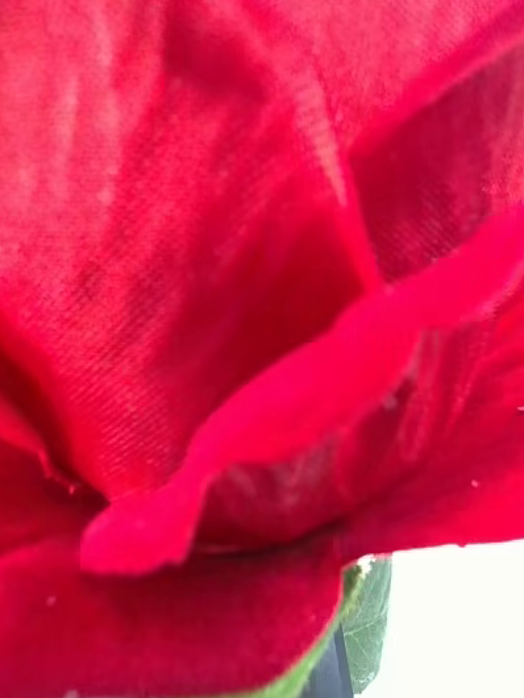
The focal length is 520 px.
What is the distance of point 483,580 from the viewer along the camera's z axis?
458 millimetres

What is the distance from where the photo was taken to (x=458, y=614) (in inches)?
17.38

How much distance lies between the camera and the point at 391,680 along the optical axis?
0.414m

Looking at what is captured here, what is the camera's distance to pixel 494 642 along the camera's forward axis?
41.2 centimetres

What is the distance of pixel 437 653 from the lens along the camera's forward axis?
16.57 inches
